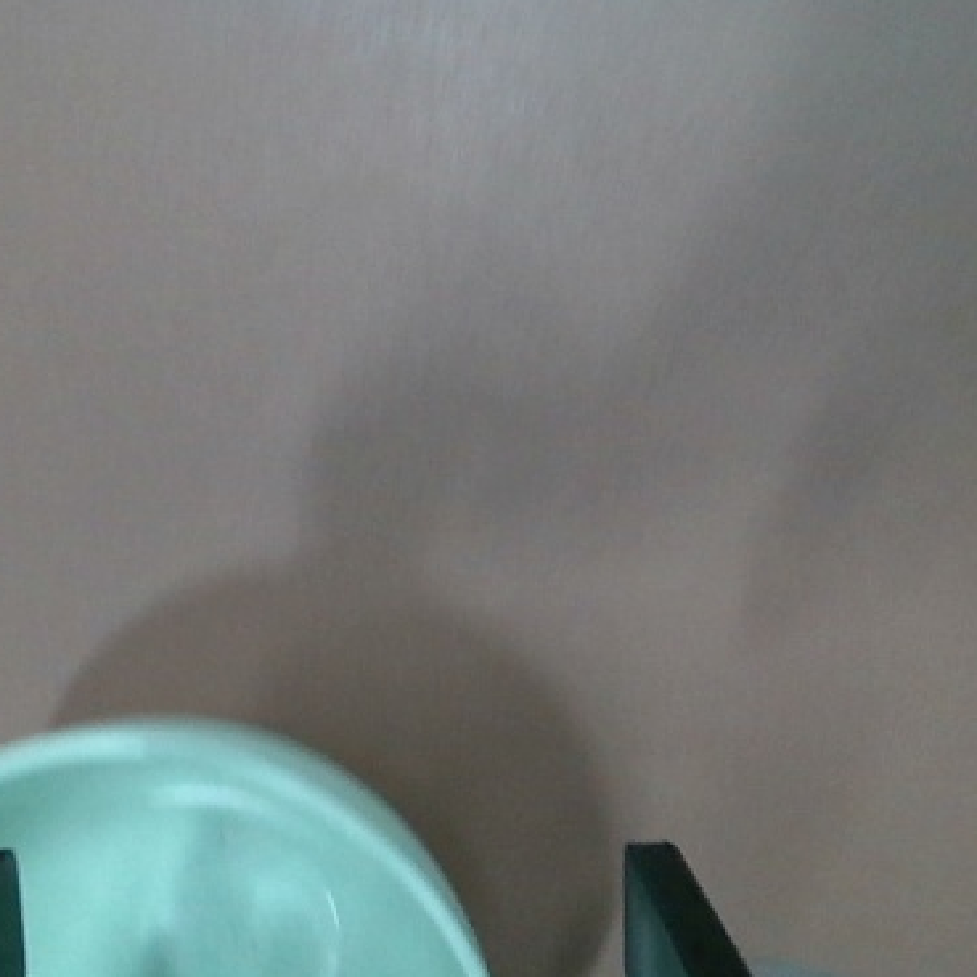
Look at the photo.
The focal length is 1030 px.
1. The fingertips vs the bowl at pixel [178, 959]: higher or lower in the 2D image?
Higher
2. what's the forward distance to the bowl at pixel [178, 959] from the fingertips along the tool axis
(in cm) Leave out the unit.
6.0
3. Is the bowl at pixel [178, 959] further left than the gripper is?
Yep
